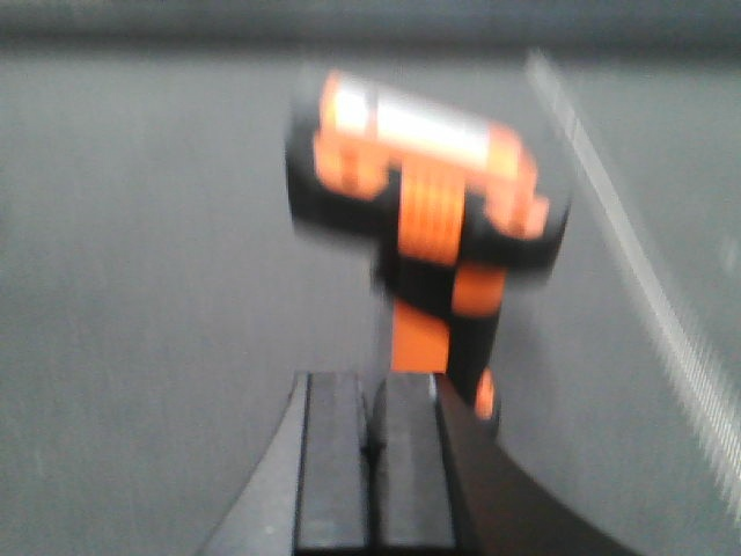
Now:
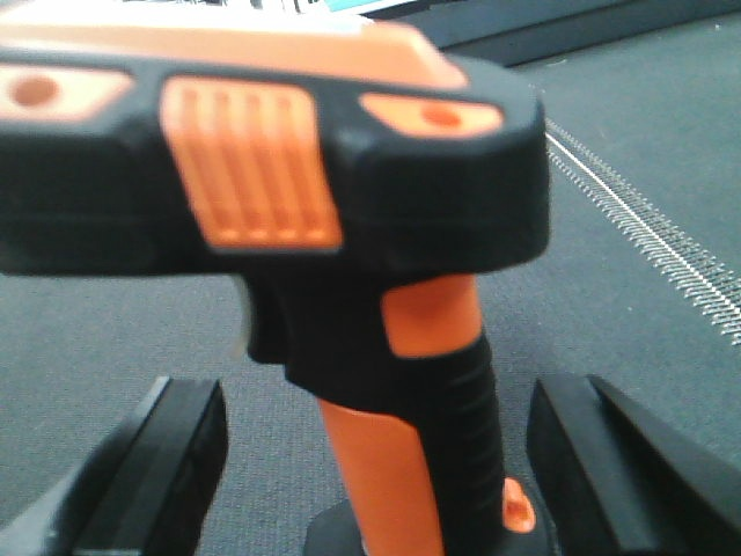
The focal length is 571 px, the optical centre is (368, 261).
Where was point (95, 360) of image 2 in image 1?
[189, 230]
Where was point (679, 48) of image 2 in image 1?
[714, 89]
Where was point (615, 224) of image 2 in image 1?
[600, 238]
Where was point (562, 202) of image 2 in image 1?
[567, 207]
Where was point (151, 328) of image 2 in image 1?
[232, 216]
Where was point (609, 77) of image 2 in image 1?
[646, 99]
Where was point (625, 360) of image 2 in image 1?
[570, 339]
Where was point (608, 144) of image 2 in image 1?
[620, 166]
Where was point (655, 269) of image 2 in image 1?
[615, 282]
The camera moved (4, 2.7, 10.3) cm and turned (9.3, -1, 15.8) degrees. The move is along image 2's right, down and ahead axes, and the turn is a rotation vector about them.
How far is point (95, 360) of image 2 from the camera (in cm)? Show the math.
Same point in image 1: (189, 230)
Lens distortion: small
With the camera's turn undone = (189, 230) rotated by (-9.3, 1, -15.8) degrees = (209, 371)
Disparity in x = 209 - 95 = 114 px
Pixels from centre = 209 - 368 = -159 px
Depth = (focal length × move right - pixels from centre × move ahead) / disparity = (571 × 4 - (-159) × 10.3) / 114 = (2284 - (-1637.7)) / 114 = 3921.7 / 114 = 34.4 cm
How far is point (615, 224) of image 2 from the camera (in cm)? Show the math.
Same point in image 1: (600, 238)
Lens distortion: small
With the camera's turn undone = (600, 238) rotated by (-9.3, 1, -15.8) degrees = (609, 266)
Disparity in y = 266 - 224 = 42 px
Pixels from centre = 266 - 261 = 5 px
Depth = (focal length × move down - pixels from centre × move ahead) / disparity = (571 × 2.7 - 5 × 10.3) / 42 = (1541.7 - 51.5) / 42 = 1490.2 / 42 = 35.5 cm
